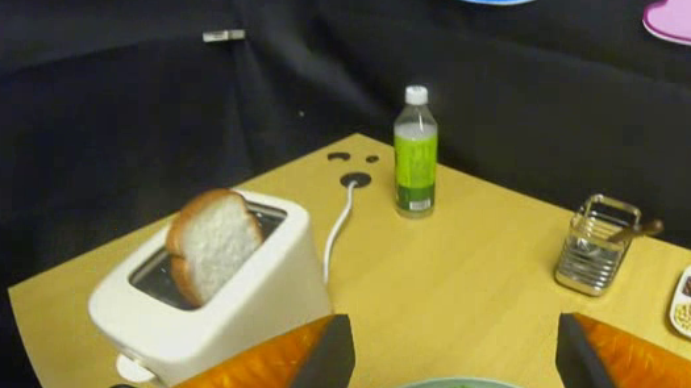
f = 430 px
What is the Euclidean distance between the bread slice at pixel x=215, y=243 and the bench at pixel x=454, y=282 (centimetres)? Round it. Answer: About 31 cm
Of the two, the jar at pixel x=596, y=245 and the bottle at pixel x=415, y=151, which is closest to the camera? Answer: The jar
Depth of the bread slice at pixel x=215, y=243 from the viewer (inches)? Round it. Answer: About 12 in
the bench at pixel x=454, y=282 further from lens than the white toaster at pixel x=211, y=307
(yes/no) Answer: Yes
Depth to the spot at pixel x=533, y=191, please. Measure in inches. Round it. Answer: About 27 in
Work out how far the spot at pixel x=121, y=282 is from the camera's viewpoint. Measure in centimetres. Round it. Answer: About 30 cm
